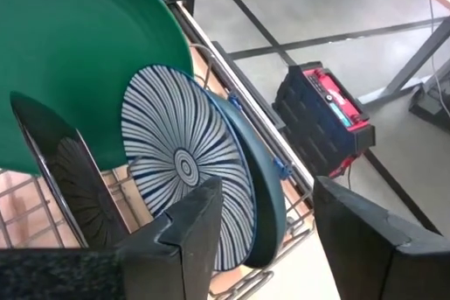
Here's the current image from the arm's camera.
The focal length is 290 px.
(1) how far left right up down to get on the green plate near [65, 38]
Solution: left 189 mm, up 52 mm
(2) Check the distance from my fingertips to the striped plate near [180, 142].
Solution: about 199 mm
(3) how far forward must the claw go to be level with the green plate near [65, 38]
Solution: about 193 mm
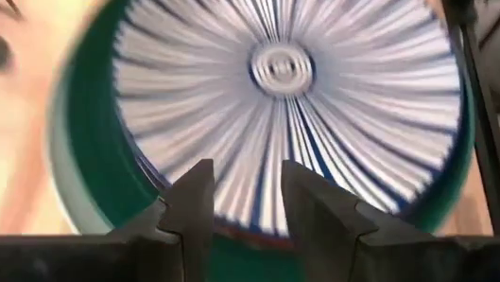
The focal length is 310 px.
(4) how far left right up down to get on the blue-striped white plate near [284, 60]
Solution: right 30 mm, up 24 mm
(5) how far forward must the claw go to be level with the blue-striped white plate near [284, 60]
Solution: about 100 mm
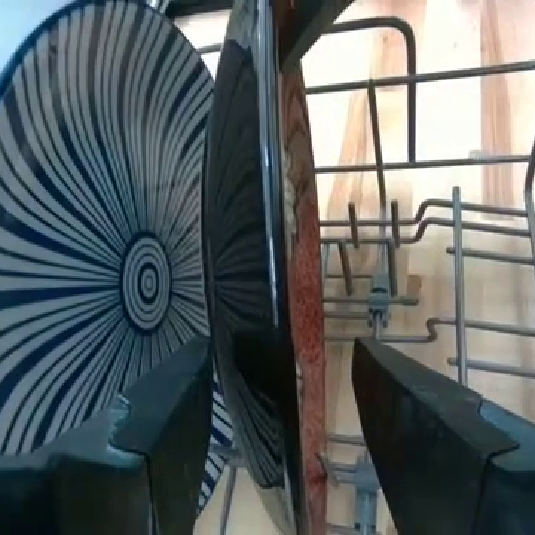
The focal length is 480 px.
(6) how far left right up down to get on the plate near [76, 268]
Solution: left 65 mm, up 2 mm
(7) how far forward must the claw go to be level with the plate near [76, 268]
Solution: about 54 mm
